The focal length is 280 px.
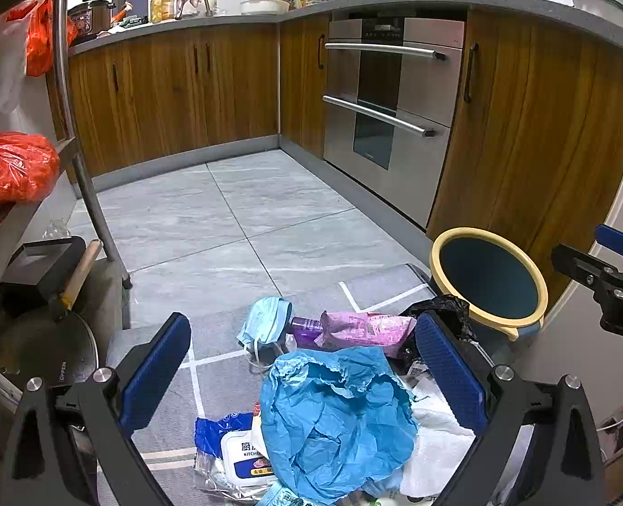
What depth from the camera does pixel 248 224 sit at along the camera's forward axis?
0.98 meters

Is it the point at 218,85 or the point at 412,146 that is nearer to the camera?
the point at 412,146

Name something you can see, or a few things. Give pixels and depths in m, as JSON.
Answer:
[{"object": "crumpled blue bag", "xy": [336, 418], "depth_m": 0.215}, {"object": "grey mat", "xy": [135, 337], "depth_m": 0.341}]

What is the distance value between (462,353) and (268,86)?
1550mm

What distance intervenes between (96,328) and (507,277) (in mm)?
902

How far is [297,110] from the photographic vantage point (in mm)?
1238

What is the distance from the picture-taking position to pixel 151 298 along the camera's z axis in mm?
686

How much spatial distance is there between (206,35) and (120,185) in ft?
2.91

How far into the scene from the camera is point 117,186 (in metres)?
1.20

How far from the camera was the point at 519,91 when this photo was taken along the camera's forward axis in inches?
15.14

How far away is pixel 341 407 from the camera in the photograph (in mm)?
231

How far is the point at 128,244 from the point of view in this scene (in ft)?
2.82

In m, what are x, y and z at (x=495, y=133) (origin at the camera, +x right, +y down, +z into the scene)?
(0.413, -0.257, 0.484)

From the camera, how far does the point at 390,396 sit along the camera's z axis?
24.5cm

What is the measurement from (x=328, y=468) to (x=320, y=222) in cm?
86.8

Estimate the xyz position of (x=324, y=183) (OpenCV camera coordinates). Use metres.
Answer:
(0.059, -0.316, 1.243)

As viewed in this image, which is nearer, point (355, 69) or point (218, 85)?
point (355, 69)

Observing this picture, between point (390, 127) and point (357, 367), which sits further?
point (390, 127)
